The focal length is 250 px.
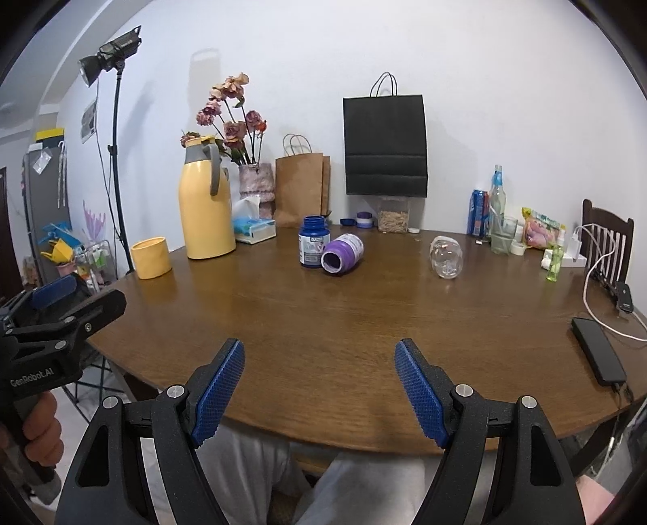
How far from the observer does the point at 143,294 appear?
409 mm

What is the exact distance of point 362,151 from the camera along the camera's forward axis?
0.679 m

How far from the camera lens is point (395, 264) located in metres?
0.515

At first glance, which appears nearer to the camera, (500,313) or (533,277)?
(500,313)

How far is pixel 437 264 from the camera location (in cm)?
44.7

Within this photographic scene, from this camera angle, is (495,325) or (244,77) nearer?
(495,325)

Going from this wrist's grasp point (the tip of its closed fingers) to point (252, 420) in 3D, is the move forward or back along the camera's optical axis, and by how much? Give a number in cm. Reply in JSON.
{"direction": "forward", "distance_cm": 5.5}

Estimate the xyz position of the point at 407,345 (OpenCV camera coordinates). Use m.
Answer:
(0.041, 0.033, 0.107)

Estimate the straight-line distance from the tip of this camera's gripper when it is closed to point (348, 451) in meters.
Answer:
0.112

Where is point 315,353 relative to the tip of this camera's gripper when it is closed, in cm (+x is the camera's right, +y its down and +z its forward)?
(-0.6, 5.2, 14.1)

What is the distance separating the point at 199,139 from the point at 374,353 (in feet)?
1.957

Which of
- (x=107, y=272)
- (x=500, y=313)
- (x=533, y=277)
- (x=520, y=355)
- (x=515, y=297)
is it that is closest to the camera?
(x=520, y=355)

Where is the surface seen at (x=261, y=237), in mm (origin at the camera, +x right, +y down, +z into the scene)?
(-170, -108, 705)

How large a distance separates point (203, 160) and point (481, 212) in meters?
0.856

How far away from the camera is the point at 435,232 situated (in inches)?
31.27

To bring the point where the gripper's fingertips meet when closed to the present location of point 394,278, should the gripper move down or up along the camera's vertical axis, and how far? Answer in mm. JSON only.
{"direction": "up", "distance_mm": 29}

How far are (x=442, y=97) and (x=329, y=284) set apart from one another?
770 millimetres

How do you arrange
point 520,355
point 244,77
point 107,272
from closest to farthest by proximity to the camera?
point 520,355, point 244,77, point 107,272

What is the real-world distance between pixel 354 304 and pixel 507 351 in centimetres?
23.2

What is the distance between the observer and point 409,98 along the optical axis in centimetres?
55.9

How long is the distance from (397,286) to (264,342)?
0.821ft

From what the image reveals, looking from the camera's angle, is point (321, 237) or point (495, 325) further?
point (321, 237)

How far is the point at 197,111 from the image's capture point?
85.9cm

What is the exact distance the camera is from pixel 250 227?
26.25 inches

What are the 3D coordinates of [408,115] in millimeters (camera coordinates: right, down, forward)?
(260, -465, 583)

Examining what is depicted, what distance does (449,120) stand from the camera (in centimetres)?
64.9

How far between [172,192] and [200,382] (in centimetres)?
129.6
